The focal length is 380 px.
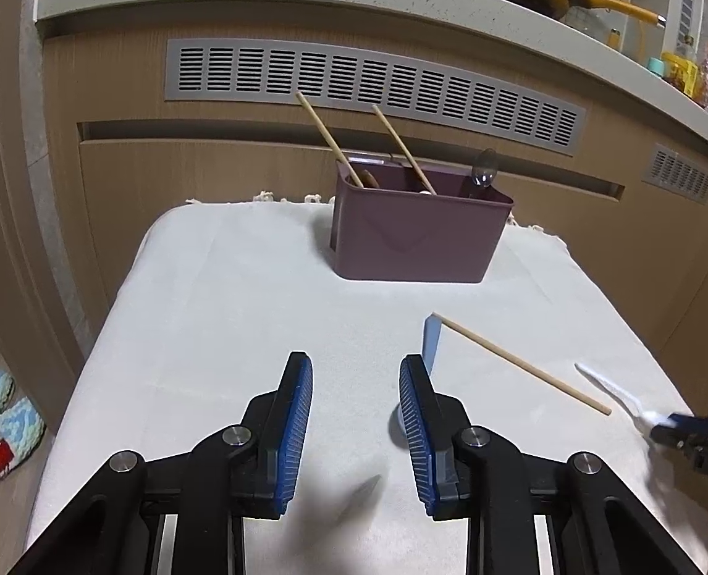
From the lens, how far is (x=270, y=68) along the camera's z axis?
38.8 centimetres

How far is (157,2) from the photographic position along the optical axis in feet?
1.01

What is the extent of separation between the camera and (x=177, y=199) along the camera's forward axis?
1.550ft

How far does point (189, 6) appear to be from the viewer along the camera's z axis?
1.064 feet

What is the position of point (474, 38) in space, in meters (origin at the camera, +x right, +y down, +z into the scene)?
(0.153, -0.311, 0.387)

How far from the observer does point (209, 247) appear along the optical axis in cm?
39.8

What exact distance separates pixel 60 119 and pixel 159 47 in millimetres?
183

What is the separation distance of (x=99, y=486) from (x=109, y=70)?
50.1cm

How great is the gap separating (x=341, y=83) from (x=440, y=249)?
23.2 centimetres

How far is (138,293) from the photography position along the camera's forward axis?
1.051ft

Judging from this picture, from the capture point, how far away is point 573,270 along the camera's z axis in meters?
0.49

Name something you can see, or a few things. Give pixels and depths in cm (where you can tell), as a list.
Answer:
- cloth (229, 290): 34.8 cm
- purple holder (414, 235): 37.5 cm
- blue spoon (433, 343): 33.2 cm
- clear spoon (484, 173)

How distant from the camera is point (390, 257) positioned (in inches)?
15.25

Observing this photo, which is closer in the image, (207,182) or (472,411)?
(472,411)

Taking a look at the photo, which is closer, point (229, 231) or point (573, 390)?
point (573, 390)

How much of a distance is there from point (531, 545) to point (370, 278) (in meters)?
0.35

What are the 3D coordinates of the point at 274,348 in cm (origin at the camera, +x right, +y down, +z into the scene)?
(-6.4, 5.0, 30.1)

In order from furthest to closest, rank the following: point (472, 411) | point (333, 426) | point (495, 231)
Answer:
point (495, 231), point (472, 411), point (333, 426)
